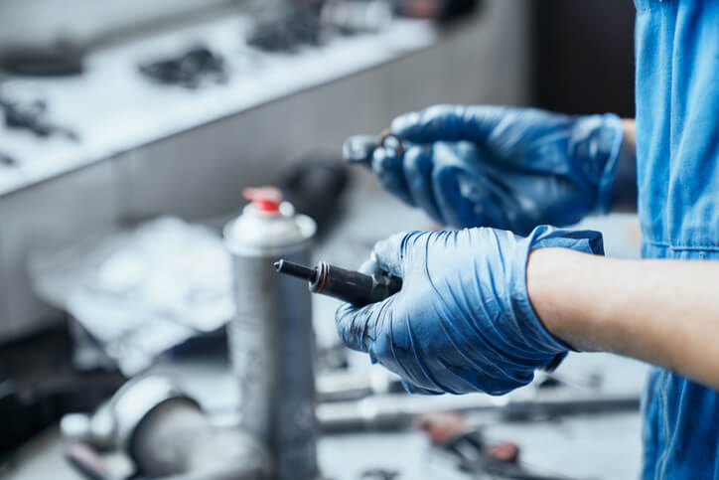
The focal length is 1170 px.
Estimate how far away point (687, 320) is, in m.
0.637
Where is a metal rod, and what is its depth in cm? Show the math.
Location: (296, 270)
Edges: (273, 263), (316, 275)
Apparent size = sqrt((316 - 273)^2 + (275 - 263)^2) = 45 px
Actual size: about 2.7 cm
Distance = focal length * actual size / apparent size = 1170 * 2.7 / 45 = 70.2 cm
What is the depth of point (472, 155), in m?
0.942
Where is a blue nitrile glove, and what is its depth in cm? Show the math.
Location: (459, 309)
Edges: (346, 343), (602, 251)
Apparent size = sqrt((602 - 346)^2 + (343 - 251)^2) = 272 px
Actual size: about 16.6 cm
Distance = focal length * actual size / apparent size = 1170 * 16.6 / 272 = 71.4 cm
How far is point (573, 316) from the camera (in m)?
0.664
